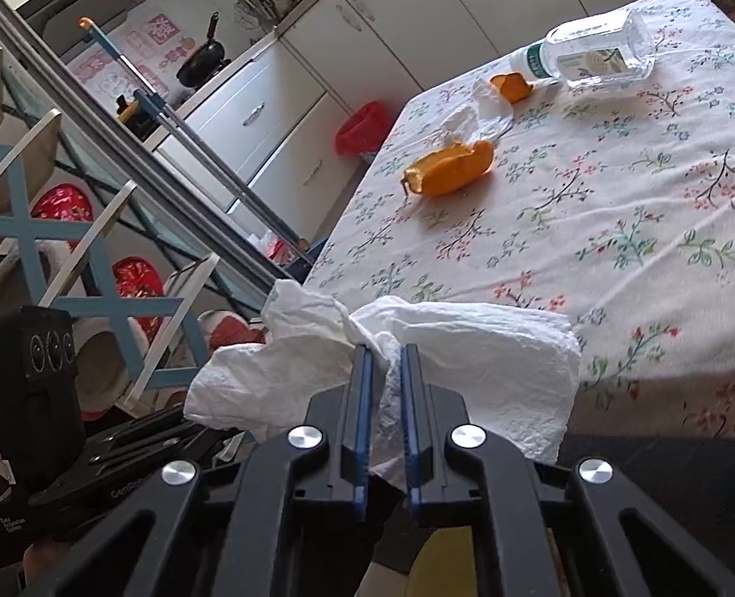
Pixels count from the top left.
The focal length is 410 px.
**Question:** What's the distance from my viewpoint to the surface at (139, 509)? In centimetres, please.
**Answer:** 5.8

**Question:** The surface at (249, 353) or the surface at (564, 186): which one is nearer the camera?
**Answer:** surface at (249, 353)

**Question:** what is the distance from camera to the surface at (521, 39) minus the distance to the surface at (456, 171)
In centimetres, please.
**Answer:** 75.5

